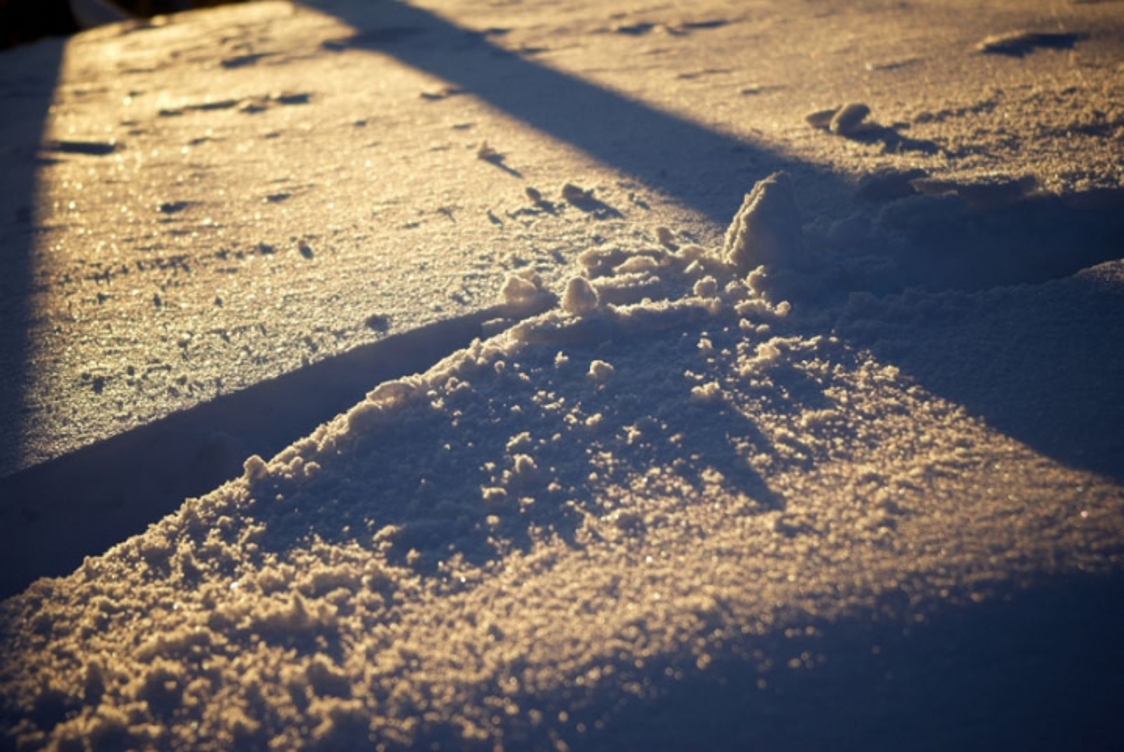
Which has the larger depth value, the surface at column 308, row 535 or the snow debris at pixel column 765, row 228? The snow debris at pixel column 765, row 228.
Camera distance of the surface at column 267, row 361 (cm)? ~114.9 centimetres.
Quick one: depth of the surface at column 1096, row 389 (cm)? ~98.4 centimetres.
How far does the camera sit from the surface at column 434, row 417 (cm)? ~104.0 centimetres.
